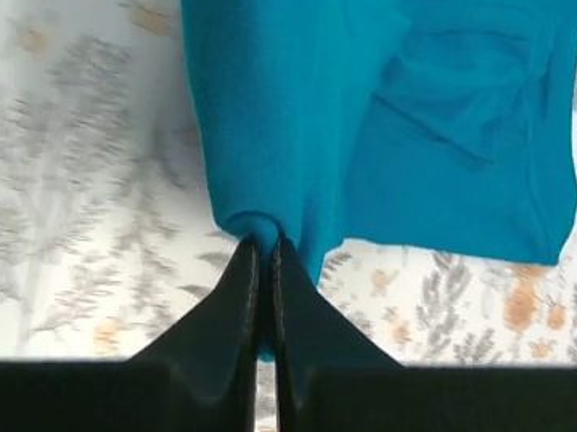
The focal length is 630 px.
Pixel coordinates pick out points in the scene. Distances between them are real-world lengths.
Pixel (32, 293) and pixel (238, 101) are 19 cm apart.
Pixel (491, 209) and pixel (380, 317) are 10 cm apart.
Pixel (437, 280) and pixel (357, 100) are 13 cm apart.
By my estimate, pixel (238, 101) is 15 cm from the camera.
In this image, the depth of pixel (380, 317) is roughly 39 cm.
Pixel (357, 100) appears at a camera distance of 34 cm.
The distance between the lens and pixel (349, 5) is 33 cm.
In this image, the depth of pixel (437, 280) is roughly 40 cm.
